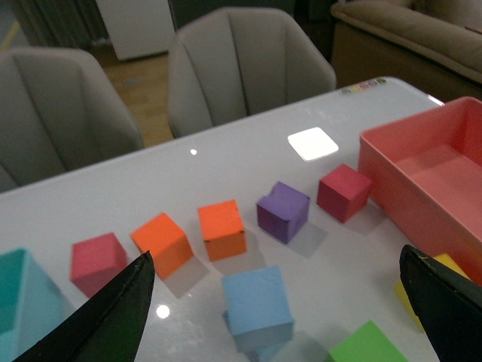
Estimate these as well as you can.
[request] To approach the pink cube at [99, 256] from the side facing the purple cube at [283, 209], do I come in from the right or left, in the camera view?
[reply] right
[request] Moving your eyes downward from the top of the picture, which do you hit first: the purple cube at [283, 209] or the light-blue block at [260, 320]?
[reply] the purple cube
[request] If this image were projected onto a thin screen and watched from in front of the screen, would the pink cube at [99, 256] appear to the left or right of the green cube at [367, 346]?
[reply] left
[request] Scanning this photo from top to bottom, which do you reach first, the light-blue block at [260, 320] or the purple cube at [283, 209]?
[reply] the purple cube
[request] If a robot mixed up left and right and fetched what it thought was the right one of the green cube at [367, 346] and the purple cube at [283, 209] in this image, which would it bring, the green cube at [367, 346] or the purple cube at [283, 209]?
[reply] the purple cube
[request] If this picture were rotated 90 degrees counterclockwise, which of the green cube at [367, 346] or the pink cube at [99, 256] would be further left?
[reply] the pink cube
